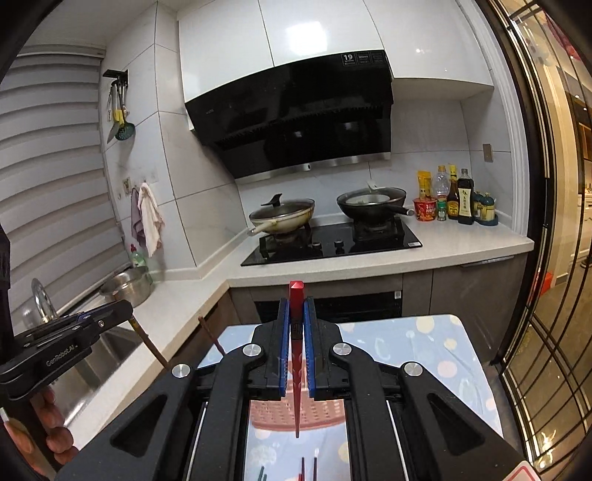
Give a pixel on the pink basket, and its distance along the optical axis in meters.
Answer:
[323, 414], 0.312 meters

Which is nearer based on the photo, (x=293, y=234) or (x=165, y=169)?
(x=165, y=169)

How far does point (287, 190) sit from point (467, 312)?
113.4 cm

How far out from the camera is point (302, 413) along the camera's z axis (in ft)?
1.007

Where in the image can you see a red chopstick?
(296, 351)

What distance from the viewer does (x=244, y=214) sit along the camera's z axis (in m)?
1.420

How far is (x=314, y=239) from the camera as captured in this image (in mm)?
1099

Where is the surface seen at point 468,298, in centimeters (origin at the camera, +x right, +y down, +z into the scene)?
(70.0, 20.2, 72.9)

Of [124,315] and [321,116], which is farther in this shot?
[321,116]

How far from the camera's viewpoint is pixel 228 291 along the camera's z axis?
0.917 m

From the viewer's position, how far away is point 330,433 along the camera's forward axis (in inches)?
12.15

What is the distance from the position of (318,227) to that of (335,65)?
33.66 inches

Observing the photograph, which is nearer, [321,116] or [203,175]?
[321,116]

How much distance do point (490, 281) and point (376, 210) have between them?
22.93 inches

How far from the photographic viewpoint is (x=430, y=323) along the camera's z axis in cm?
49.4

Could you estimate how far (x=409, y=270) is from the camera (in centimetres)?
73.0

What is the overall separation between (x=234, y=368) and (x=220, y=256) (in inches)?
42.78

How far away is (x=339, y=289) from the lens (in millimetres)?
821

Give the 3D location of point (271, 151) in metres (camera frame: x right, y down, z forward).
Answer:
(-0.136, -0.506, 1.122)
